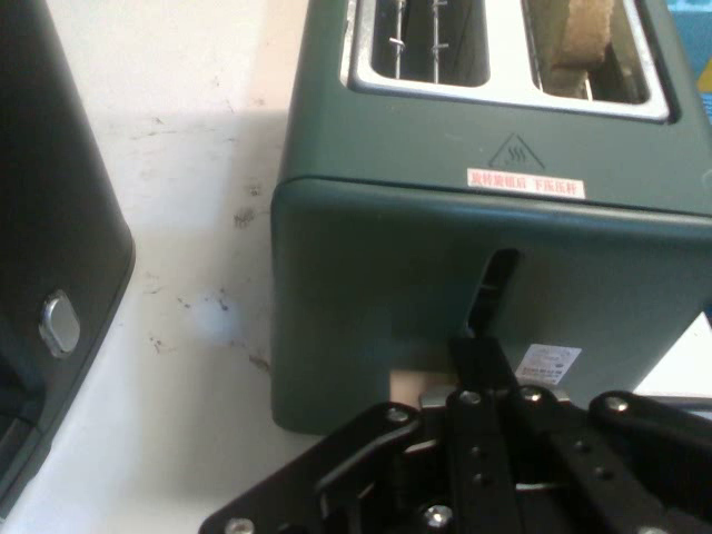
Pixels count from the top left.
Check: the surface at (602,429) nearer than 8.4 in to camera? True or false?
True.
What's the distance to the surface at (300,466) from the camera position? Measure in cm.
12.0 cm.
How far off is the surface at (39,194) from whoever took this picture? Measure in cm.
24.8 cm.
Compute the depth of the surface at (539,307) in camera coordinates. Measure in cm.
19.9 cm.
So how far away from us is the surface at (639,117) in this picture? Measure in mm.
195 mm.
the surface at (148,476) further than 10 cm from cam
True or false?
True.
